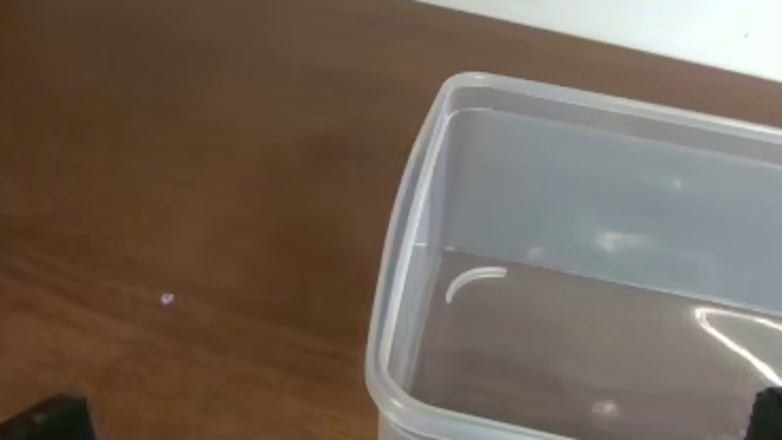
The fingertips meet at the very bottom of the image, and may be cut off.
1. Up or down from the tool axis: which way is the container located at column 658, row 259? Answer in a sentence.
In the gripper's own frame, pointing straight at the container located at column 658, row 259 requires the gripper to move down.
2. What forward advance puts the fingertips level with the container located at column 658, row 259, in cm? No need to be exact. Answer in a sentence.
The approach depth from the fingertips to the container located at column 658, row 259 is about 24 cm.
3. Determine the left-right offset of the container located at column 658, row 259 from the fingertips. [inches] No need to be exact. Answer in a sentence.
For the fingers to line up with the container located at column 658, row 259, the hand should shift 5 in to the right.
